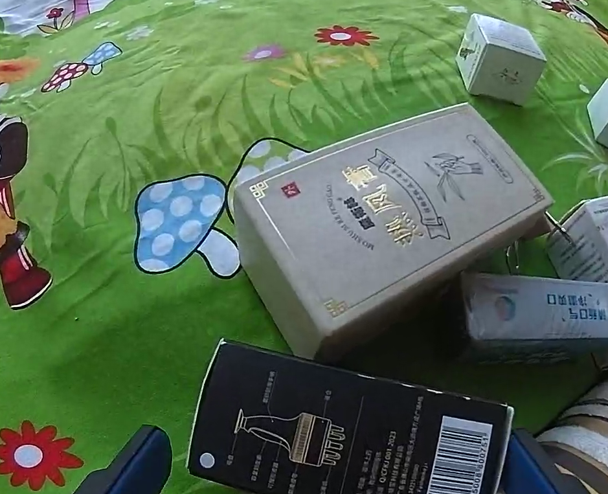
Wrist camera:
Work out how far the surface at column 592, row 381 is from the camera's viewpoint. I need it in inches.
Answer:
5.4
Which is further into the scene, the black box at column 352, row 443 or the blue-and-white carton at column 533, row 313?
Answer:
blue-and-white carton
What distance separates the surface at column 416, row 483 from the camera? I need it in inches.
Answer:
3.4
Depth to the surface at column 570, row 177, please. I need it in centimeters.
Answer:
19.3
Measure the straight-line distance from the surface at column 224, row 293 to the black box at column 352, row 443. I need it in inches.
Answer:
3.2
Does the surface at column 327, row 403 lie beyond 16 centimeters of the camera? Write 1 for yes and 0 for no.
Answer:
0
